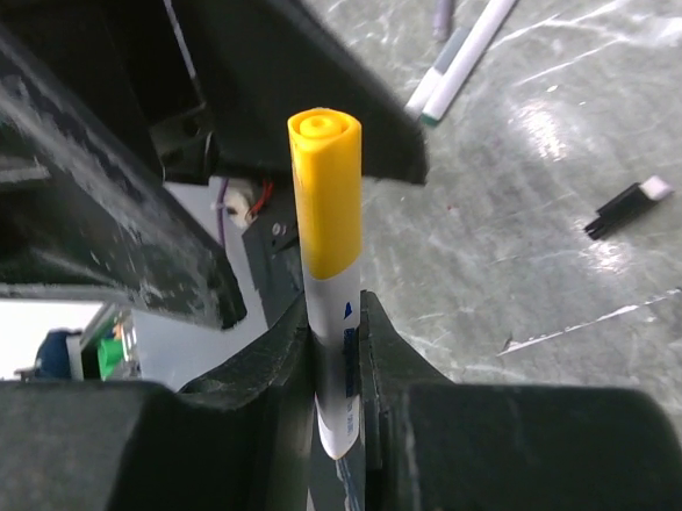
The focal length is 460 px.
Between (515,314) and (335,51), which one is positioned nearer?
(335,51)

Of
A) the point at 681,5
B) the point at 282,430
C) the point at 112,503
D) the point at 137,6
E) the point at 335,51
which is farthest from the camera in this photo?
the point at 681,5

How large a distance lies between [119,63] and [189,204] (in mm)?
485

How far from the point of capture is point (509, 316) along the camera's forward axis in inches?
10.67

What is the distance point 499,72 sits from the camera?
0.274 metres

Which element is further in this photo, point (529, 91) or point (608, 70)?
point (529, 91)

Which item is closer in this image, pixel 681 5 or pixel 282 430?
pixel 282 430

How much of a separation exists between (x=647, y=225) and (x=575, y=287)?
4.7cm

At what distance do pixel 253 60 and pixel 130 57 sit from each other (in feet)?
0.134

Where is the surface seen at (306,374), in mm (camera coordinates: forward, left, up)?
(102, 8, -26)

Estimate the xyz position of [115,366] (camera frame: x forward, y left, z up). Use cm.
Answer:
(77.3, 37.5, -18.5)

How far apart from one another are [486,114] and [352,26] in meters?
0.158

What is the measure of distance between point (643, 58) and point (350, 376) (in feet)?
0.717

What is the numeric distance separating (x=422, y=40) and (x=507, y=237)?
0.509 feet

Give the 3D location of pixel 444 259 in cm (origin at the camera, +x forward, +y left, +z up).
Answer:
(30.6, -7.0, -0.3)

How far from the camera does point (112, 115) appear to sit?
0.123 metres

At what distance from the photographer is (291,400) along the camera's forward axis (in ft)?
0.267

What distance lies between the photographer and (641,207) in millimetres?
210

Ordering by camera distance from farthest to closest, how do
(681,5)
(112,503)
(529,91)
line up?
(529,91), (681,5), (112,503)

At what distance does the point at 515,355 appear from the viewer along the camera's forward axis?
0.882 ft

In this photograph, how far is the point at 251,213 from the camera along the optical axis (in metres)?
0.472

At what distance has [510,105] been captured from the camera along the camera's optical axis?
269 millimetres

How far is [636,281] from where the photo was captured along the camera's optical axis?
220 mm
